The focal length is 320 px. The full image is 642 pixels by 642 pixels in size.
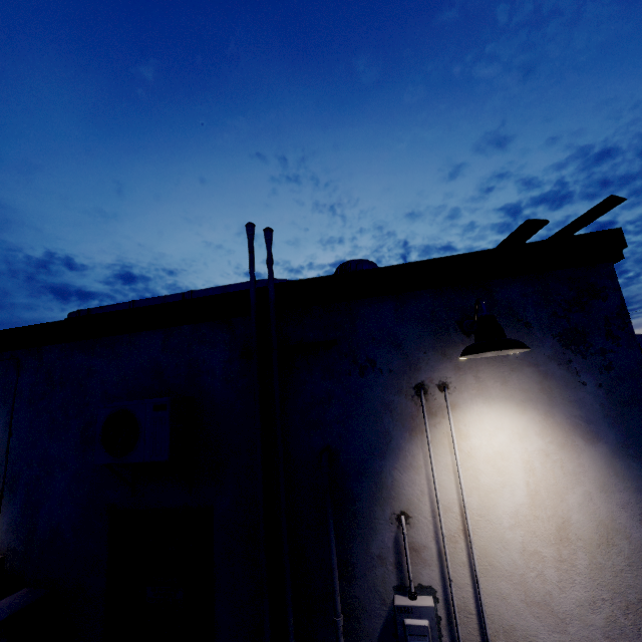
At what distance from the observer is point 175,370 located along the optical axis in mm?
3408

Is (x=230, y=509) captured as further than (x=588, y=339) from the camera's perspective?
Yes

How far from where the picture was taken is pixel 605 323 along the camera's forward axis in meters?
2.62

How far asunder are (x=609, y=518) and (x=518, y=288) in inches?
72.3

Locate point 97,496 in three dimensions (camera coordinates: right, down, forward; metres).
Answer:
(-2.30, 1.80, 3.31)

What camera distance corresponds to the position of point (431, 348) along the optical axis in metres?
2.88

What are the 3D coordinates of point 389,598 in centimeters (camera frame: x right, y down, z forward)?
(55, 221, 256)

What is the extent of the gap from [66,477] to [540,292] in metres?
5.04

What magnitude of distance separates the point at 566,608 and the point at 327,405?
2.23 metres

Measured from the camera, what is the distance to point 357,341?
304cm

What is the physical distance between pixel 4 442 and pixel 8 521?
2.75 ft

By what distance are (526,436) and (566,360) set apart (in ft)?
2.32

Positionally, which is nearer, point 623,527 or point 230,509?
point 623,527

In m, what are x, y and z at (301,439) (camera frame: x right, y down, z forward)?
(-0.18, 1.10, 2.97)

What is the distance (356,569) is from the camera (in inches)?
104

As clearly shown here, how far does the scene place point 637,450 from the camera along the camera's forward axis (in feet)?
7.89

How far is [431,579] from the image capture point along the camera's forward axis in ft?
8.28

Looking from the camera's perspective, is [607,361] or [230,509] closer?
[607,361]

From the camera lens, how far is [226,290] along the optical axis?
4.62 meters

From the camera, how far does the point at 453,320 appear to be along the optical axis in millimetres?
2887

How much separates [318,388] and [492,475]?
5.21 feet
